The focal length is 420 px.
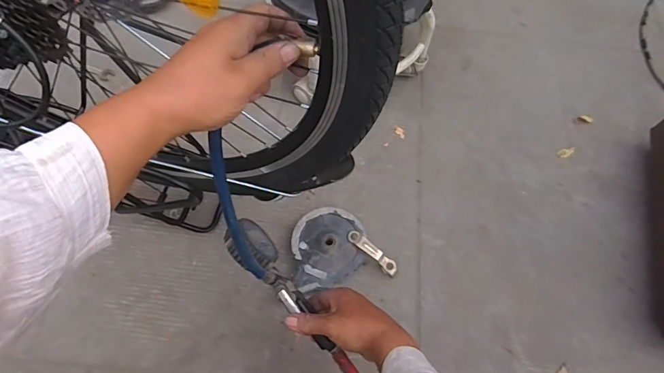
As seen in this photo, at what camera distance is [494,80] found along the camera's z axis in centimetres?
90.1

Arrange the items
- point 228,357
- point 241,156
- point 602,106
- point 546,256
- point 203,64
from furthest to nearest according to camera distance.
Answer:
point 602,106
point 546,256
point 228,357
point 241,156
point 203,64

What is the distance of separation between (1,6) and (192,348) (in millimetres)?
523

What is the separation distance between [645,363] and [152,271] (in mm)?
822

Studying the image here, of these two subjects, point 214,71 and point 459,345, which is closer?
point 214,71

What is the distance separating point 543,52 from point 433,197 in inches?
17.79

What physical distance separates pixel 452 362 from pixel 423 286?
0.414 feet

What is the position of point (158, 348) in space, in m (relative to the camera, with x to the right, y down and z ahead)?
(-0.270, 0.252, 0.649)

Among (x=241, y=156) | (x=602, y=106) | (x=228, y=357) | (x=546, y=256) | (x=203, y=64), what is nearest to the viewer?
(x=203, y=64)

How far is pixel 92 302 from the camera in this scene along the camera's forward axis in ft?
2.233

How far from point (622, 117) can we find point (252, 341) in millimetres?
854

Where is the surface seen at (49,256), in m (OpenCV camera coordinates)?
(-0.159, 0.039, 0.233)

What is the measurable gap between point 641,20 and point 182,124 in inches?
46.18

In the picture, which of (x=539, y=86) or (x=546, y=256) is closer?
(x=546, y=256)

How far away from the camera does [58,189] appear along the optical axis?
243 mm

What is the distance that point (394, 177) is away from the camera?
80.0cm

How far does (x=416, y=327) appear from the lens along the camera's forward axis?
688 millimetres

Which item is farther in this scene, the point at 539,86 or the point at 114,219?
the point at 539,86

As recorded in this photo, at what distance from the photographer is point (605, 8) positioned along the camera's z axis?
3.262 ft

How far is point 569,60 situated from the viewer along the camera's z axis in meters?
0.921

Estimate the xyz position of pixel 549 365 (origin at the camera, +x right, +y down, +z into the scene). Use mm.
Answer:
(351, 288, 672)

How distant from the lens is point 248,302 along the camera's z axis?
0.686 metres

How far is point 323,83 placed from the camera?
1.135 ft
